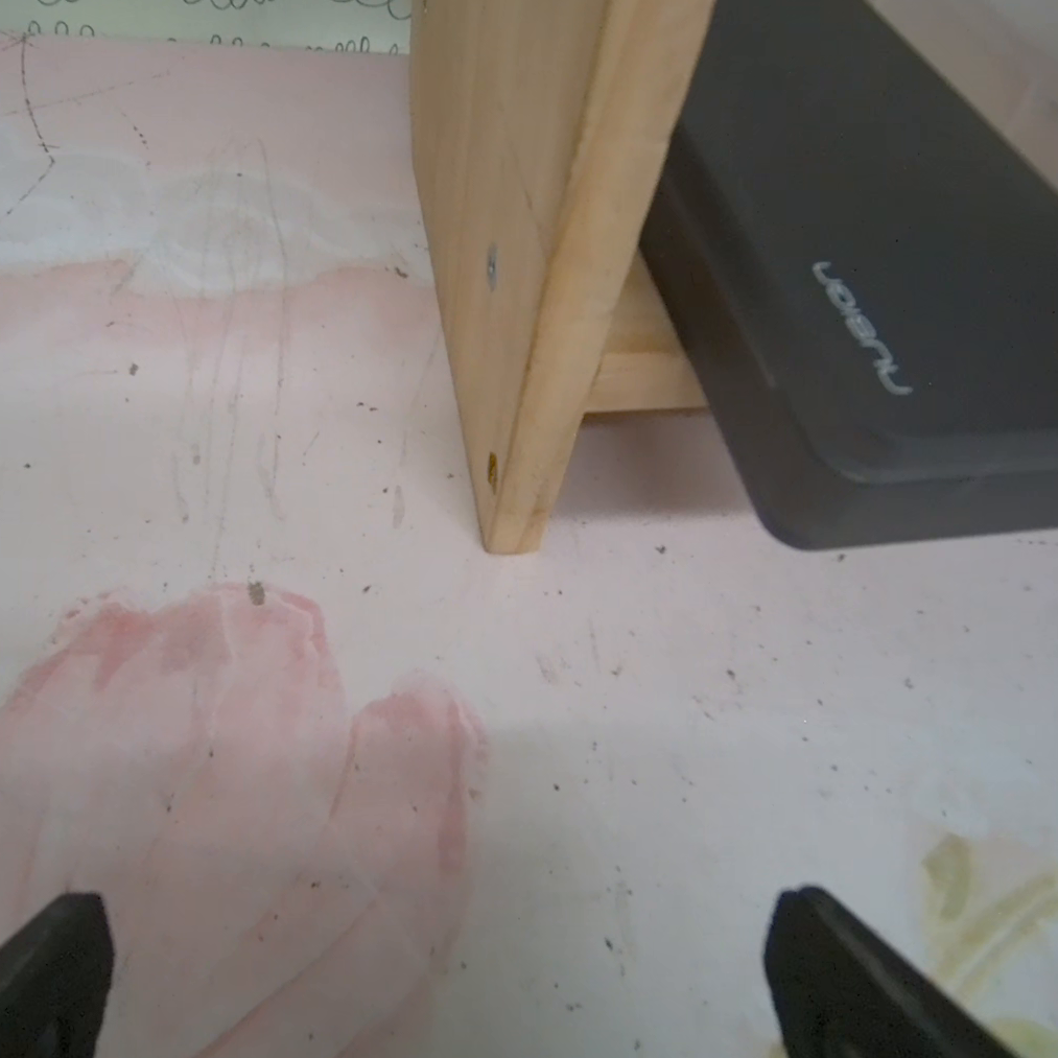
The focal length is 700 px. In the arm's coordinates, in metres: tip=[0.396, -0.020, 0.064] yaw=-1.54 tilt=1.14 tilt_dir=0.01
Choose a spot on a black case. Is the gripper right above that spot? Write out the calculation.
Black case: at (970, 302)
Where the gripper would land: (429, 985)
Error right in the picture ~ 0.083 m
Error up in the picture ~ 0.077 m
Picture right, in the arm's axes = (cos(yaw), sin(yaw)) = (cos(-1.54), sin(-1.54)) = (0.031, -1.000)
Picture up, in the arm's axes = (-sin(yaw), cos(yaw)) = (1.000, 0.031)
Move = error right * picture right + error up * picture up = 0.083 * (0.031, -1.000) + 0.077 * (1.000, 0.031) = (0.080, -0.081) m
New position = tip + move = (0.396, -0.020) + (0.080, -0.081) = (0.476, -0.101) m
Length of the move = sqrt(0.080**2 + (-0.081)**2) = 0.114 m
Lined up (within 0.02 m)? 0.114 >= 0.02, so no
